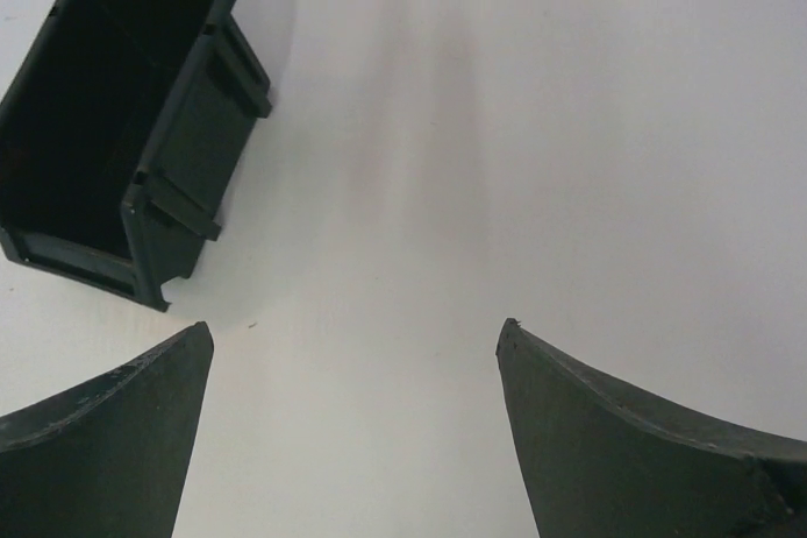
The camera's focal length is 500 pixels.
<question>Does the end effector need a leftward or rightward shift to align with the black bin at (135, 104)? Reply in plain English.</question>
<answer>The lateral correction needed for the black bin is to the left.</answer>
<question>How far does the arm still need to advance before the fingertips are even with the black bin? I need it in inches. Reply in plain English.</question>
<answer>The forward offset of the black bin from the gripper's fingertips along the gripper's axis is 9.4 inches.</answer>
